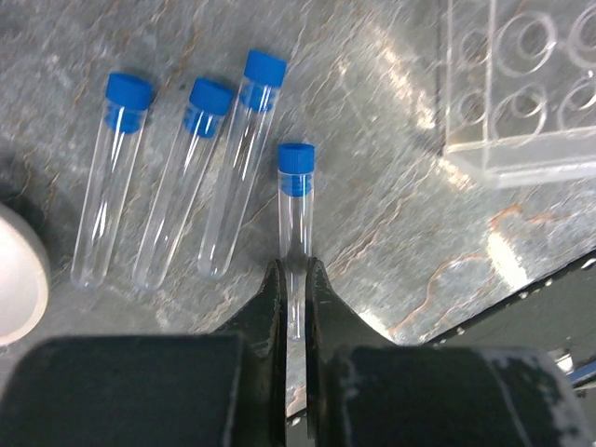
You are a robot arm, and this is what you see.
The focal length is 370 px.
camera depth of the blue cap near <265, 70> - 11.2 centimeters
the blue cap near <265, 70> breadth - 1.2 centimeters
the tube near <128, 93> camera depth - 11.2 centimeters
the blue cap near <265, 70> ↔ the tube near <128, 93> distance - 4.3 centimeters
